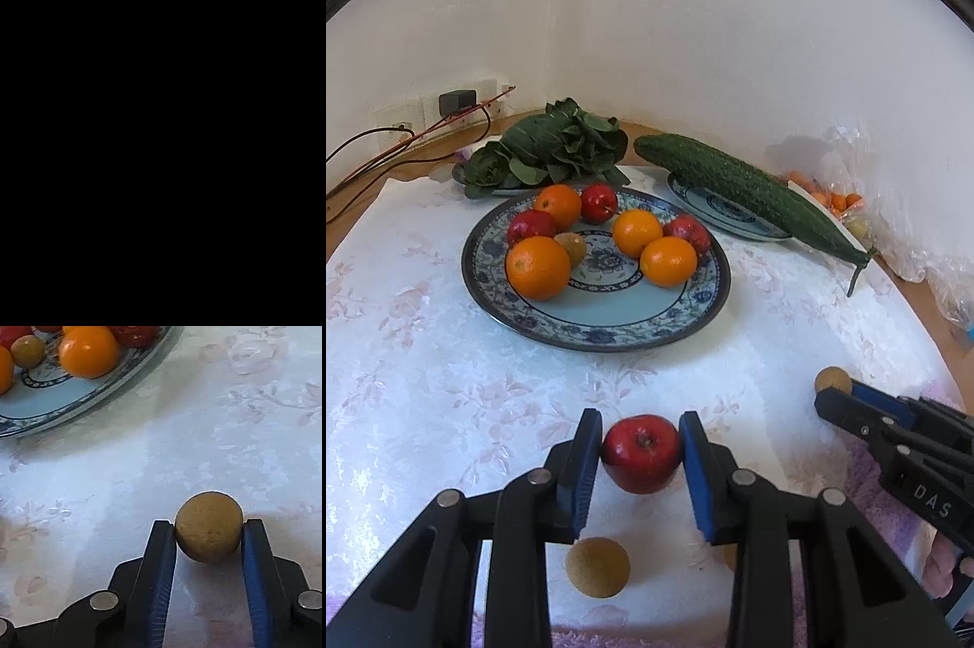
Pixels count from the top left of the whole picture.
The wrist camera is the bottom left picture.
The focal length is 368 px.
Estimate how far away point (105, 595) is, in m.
0.079
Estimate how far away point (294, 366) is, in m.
0.187
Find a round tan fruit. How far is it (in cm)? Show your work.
Position in the image: (208, 526)
Endpoints: (201, 562), (215, 492)
Apparent size = √((215 − 201)² + (562 − 492)²) = 71 px
True size ≈ 2.3 cm
Depth = focal length × true size ÷ apparent size = 368 × 2.3 ÷ 71 = 11.9 cm
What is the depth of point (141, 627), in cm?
7.3
